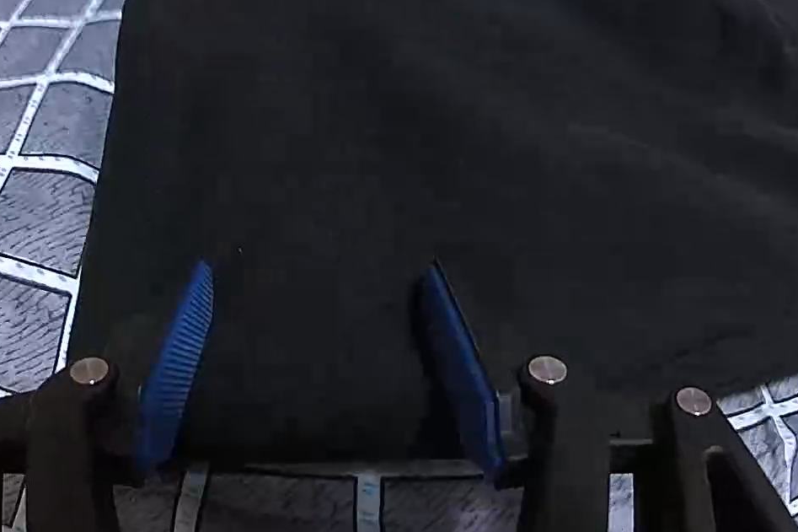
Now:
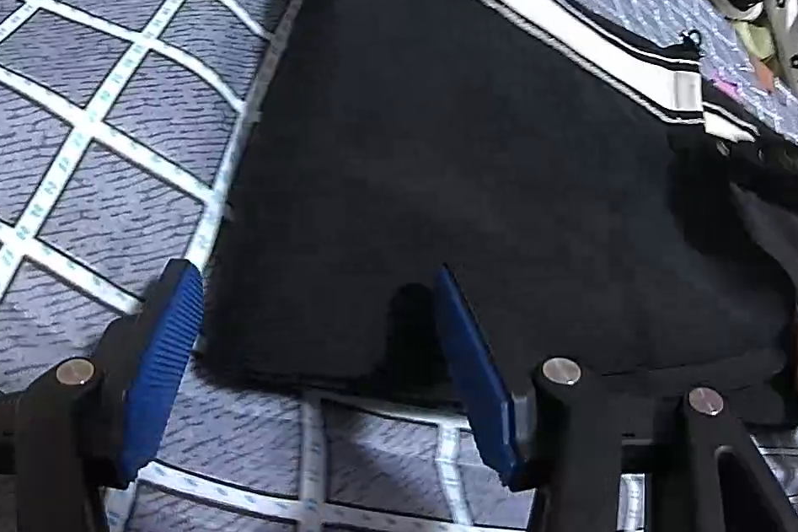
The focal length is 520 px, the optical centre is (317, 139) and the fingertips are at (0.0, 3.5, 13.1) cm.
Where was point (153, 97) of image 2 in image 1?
[13, 211]
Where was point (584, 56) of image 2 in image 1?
out of view
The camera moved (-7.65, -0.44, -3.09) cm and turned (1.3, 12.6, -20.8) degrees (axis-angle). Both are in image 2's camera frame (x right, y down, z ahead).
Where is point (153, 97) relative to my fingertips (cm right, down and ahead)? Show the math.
In image 1: (13, 211)
Lens distortion: too large to triangulate
Depth ≈ 15.1 cm
Right of the camera ≈ -4.9 cm
Down from the camera ≈ -1.3 cm
From the fingertips = (right, down, depth) - fingertips = (-4.9, -1.3, 15.1) - (0.0, 3.5, 13.1) = (-4.9, -4.8, 2.0) cm
Is that point where the fingertips would close? no
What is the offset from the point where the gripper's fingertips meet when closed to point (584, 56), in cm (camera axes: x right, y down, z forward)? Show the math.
In image 1: out of view, so can't triangulate
Depth ≈ 24.2 cm
Right of the camera ≈ 13.9 cm
Down from the camera ≈ -4.3 cm
From the fingertips = (right, down, depth) - fingertips = (13.9, -4.3, 24.2) - (0.0, 3.5, 13.1) = (13.9, -7.8, 11.1) cm
Is that point where the fingertips would close? no
